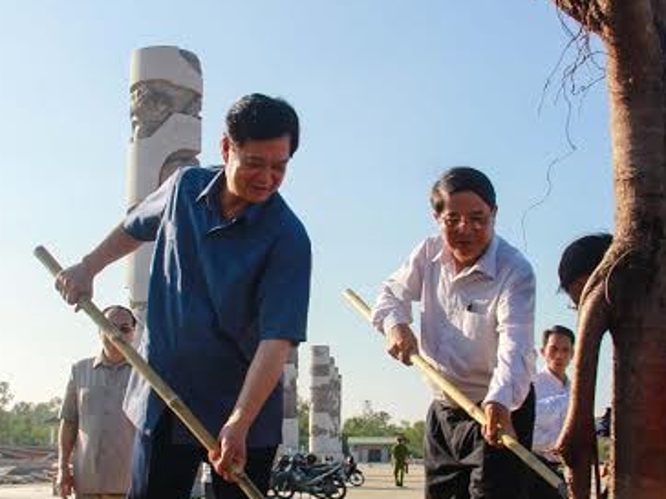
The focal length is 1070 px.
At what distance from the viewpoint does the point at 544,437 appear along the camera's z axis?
596 cm

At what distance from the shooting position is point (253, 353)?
141 inches

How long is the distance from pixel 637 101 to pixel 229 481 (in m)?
1.95

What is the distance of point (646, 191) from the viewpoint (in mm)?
1867

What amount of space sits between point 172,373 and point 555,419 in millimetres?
3047

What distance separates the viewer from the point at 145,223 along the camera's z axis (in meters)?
3.93

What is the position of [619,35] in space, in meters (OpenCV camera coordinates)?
(0.49, -0.37, 1.88)

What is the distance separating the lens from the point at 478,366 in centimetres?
417

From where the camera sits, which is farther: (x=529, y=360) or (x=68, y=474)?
(x=68, y=474)

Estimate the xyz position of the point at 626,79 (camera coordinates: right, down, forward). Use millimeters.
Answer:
(512, -294, 1906)

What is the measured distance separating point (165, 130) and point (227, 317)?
11530mm

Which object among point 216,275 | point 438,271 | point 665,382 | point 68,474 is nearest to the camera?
point 665,382

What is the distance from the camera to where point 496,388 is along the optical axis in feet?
12.3

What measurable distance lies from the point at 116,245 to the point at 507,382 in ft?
4.97

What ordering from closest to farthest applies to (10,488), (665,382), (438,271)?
(665,382) → (438,271) → (10,488)

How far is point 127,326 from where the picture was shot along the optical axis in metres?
5.69

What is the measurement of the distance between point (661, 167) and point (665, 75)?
168 mm

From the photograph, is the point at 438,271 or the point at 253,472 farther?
the point at 438,271

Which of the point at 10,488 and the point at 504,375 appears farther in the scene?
the point at 10,488

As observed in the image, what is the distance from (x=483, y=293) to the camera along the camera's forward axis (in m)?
4.15

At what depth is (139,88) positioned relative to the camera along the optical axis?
1491cm

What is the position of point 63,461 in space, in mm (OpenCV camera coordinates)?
(-1464, 1151, 5685)

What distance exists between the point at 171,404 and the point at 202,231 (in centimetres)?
62
